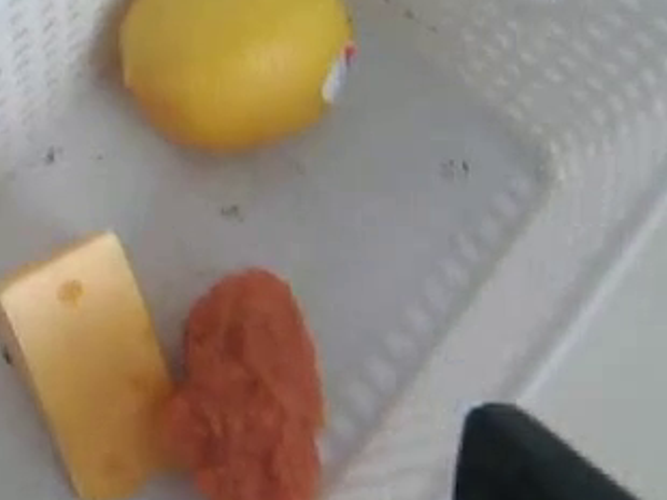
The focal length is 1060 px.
1. How far away does the yellow cheese wedge @ (72, 317) sit from the point where this was shot?
255 mm
2. How far away does the white basket @ (545, 74) sit from the point where this was shot?
299 mm
3. Planning a pinch grasp: is the yellow cheese wedge @ (72, 317) narrower than the 20 mm finger gap? Write 1 for yes and 0 for no.
0
4. longest dimension the yellow cheese wedge @ (72, 317)
62 mm
